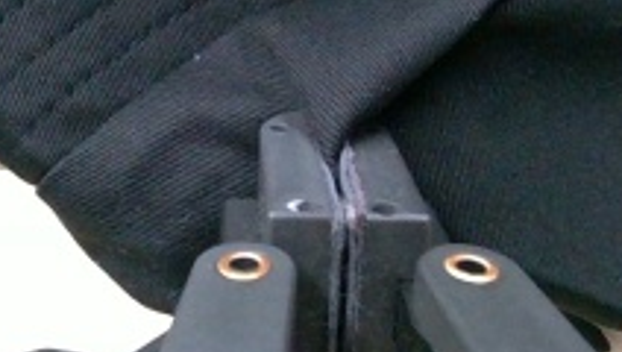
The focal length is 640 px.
**Looking at this photo, is the surface at column 239, row 309 or the surface at column 620, row 142 farther from where the picture was taken?**
The surface at column 620, row 142 sits farther back.

**I need to know which is nearer the camera, the surface at column 423, row 92 or the surface at column 318, row 271.**
The surface at column 318, row 271 is closest.

**How far away from the viewer does the surface at column 159, row 300 sit? I need it in cm.**
Close to 12.2 centimeters.

**Estimate the camera's range to the surface at column 189, row 51. I need it in cm.**
Close to 10.9 centimeters.

**Kindly provide the distance between the surface at column 154, row 145 and the surface at column 159, row 300. I need it in cm.**
That's roughly 3.5 centimeters.

**Less than 23 centimeters between the lens and the surface at column 154, row 145? Return a boolean.**
true

**I'd like to know the distance between the surface at column 239, row 309 and the surface at column 423, row 92. I need it in cm.**
Around 5.9 centimeters, point to point.

